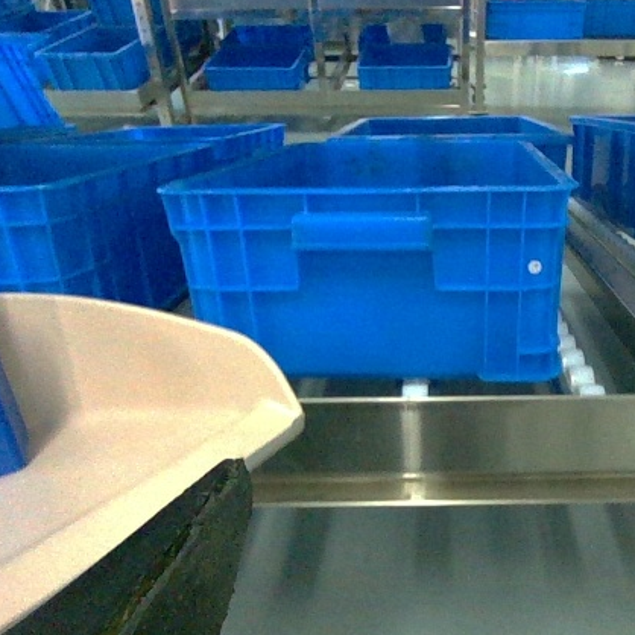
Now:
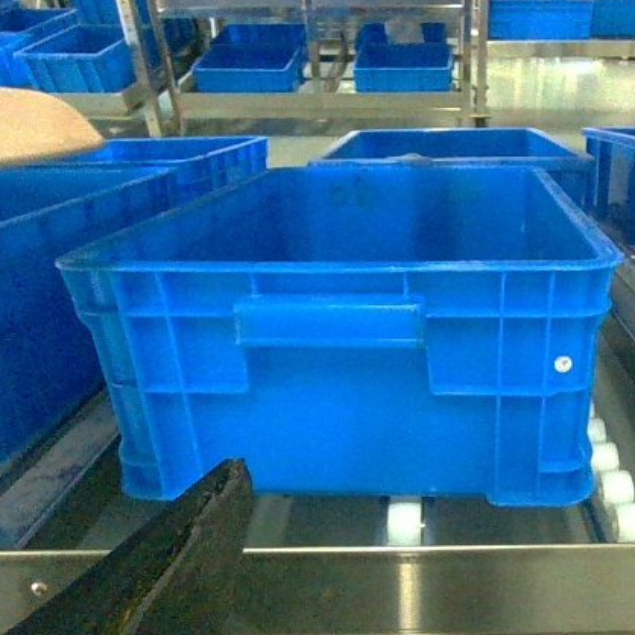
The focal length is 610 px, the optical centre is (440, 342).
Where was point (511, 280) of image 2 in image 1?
[494, 199]
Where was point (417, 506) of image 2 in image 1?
[424, 386]
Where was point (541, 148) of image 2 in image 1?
[530, 129]
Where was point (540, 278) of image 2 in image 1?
[516, 198]
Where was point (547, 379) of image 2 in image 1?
[522, 277]
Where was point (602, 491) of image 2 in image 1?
[569, 379]
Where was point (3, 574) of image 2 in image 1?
hidden
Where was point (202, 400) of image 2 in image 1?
[263, 297]
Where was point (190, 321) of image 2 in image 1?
[256, 234]
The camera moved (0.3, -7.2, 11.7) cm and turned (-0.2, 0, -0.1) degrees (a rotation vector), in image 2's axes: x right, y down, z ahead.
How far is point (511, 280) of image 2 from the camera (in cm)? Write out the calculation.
Same point in image 1: (494, 199)
Lens distortion: small
Corrected for the turn = (494, 199) rotated by (0.2, 0, 0.1) degrees = (494, 197)
Disparity in y = 197 − 280 = -83 px
Pixels from centre = 197 − 342 = -145 px
Depth = (focal length × move down − pixels from centre × move ahead) / disparity = (610 × (-7.2) − (-145) × 11.7) / (-83) = (-4392 − (-1696.5)) / (-83) = -2695.5 / (-83) = 32.5 cm
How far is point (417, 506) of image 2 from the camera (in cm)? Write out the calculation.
Same point in image 1: (424, 386)
Lens distortion: small
Corrected for the turn = (424, 386) rotated by (0.2, 0, 0.1) degrees = (424, 384)
Disparity in y = 384 − 506 = -122 px
Pixels from centre = 384 − 342 = 42 px
Depth = (focal length × move down − pixels from centre × move ahead) / disparity = (610 × (-7.2) − 42 × 11.7) / (-122) = (-4392 − 491.4) / (-122) = -4883.4 / (-122) = 40.0 cm
